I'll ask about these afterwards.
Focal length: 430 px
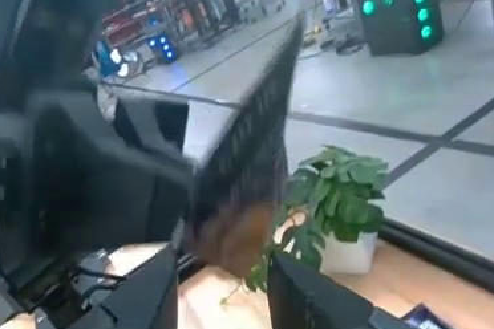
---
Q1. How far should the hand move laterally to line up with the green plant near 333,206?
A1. Right by 12.5 cm.

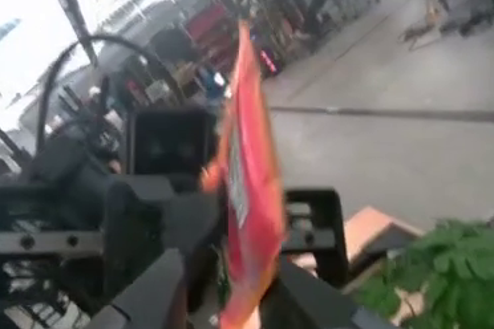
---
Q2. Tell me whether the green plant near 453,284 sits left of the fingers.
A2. No.

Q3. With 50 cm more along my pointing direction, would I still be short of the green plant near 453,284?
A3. No.

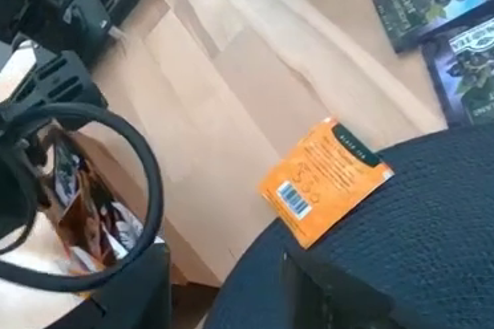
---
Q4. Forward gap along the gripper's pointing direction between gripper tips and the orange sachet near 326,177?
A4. 18.8 cm.

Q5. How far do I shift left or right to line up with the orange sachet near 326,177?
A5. Right by 8.5 cm.

